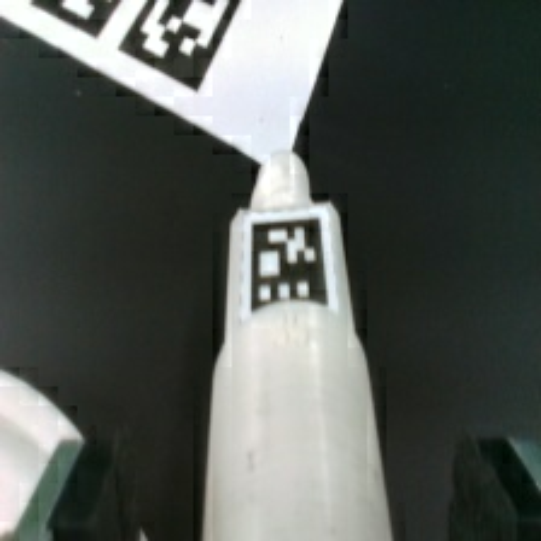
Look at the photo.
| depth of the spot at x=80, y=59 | 19 centimeters |
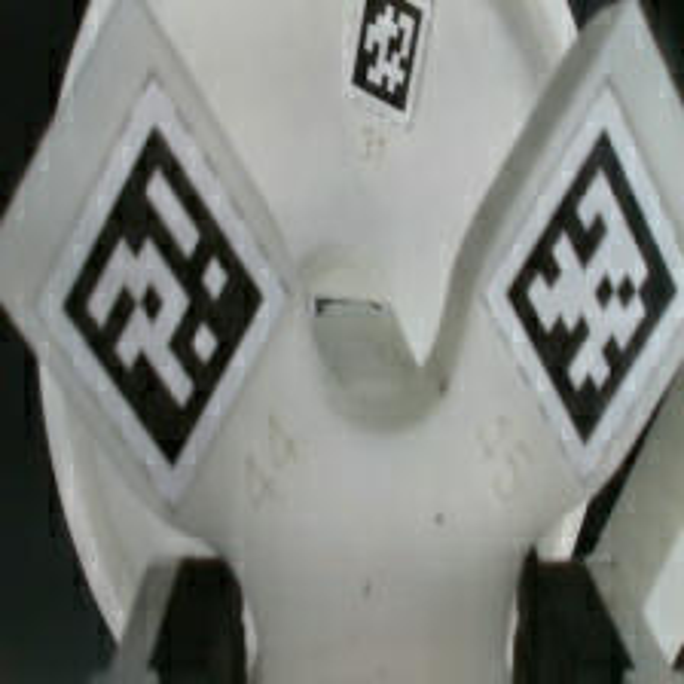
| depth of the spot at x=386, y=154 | 17 centimeters |
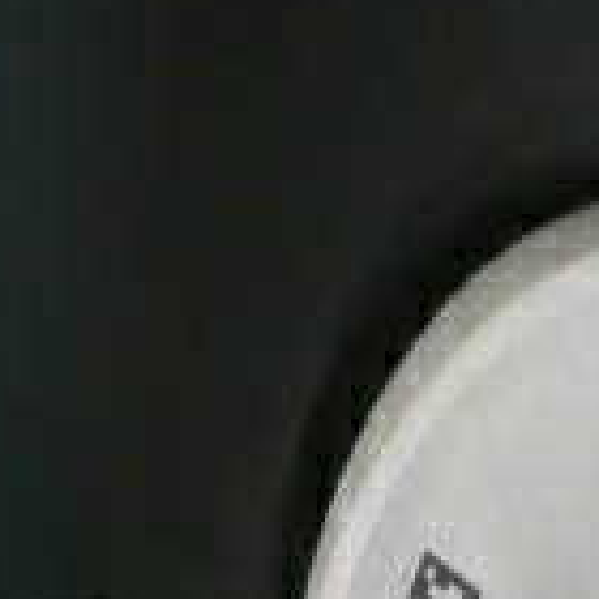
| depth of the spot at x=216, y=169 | 18 centimeters |
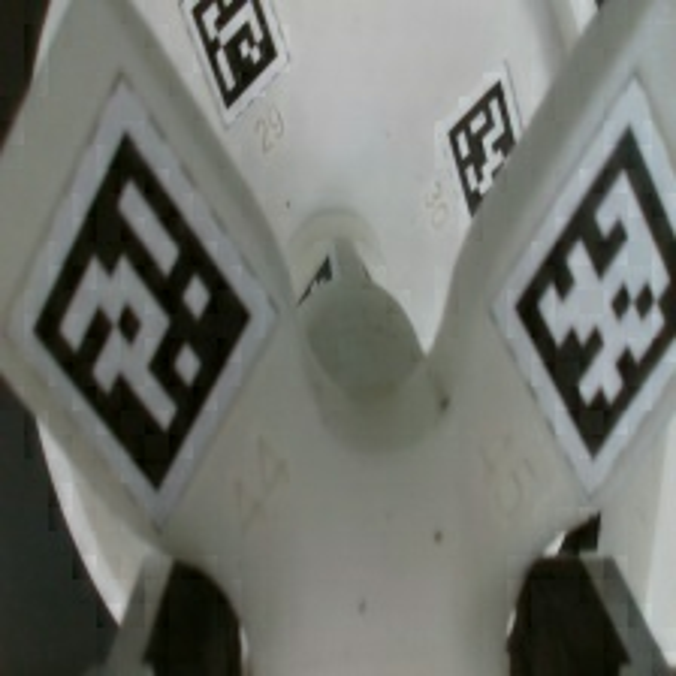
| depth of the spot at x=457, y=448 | 7 centimeters |
